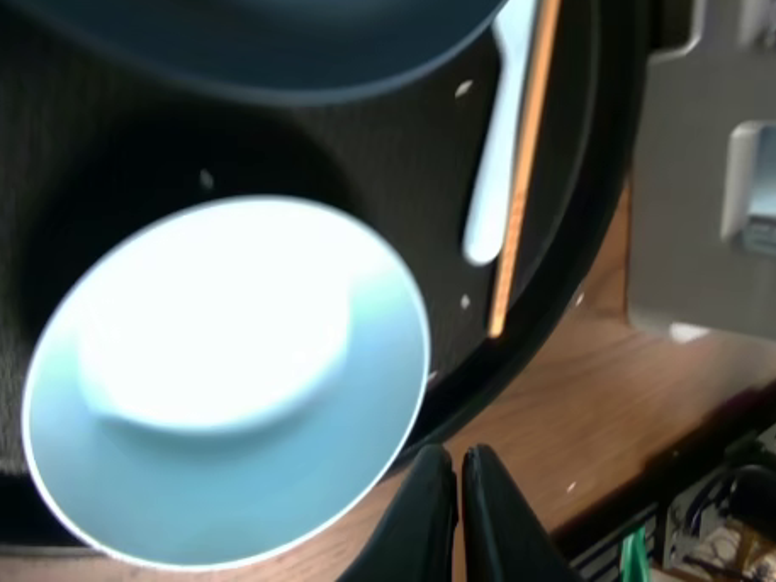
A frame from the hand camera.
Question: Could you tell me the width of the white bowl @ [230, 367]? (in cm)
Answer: Probably around 11.7 cm.

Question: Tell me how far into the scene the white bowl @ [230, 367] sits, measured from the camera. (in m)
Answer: The white bowl @ [230, 367] sits about 0.207 m away.

